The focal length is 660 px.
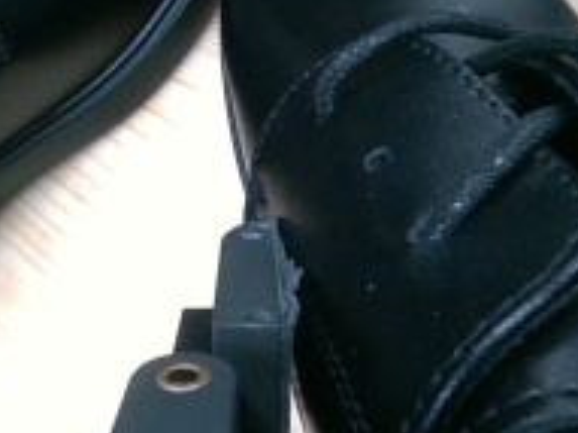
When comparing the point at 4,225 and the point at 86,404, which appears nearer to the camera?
the point at 86,404

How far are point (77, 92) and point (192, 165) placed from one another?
4.2cm

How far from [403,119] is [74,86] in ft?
0.451

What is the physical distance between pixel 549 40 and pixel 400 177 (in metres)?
0.026

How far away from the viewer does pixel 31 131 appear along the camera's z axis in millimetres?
201

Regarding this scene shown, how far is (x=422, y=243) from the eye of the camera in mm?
81

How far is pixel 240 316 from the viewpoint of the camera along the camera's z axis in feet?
0.264

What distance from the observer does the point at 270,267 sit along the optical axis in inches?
3.56

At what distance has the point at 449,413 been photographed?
0.068m

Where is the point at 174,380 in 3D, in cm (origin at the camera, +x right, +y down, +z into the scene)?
(-1.3, 1.8, 7.3)

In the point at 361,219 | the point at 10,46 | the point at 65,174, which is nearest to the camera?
the point at 361,219

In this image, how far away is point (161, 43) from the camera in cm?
21.2

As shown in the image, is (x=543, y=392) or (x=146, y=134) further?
(x=146, y=134)

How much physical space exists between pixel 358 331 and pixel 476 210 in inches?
0.81

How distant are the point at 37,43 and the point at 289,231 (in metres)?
0.116

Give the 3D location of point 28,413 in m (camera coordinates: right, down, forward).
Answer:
(-0.078, 0.059, 0.192)

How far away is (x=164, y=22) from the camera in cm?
21.1

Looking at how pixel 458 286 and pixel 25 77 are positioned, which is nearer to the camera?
pixel 458 286

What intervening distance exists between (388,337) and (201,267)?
0.124 meters

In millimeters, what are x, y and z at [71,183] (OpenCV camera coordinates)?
(-73, -11, 219)

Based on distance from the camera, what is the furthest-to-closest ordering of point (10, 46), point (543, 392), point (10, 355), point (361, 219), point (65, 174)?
point (65, 174)
point (10, 355)
point (10, 46)
point (361, 219)
point (543, 392)

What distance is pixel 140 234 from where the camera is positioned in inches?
8.08

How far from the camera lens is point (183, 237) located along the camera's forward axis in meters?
0.201
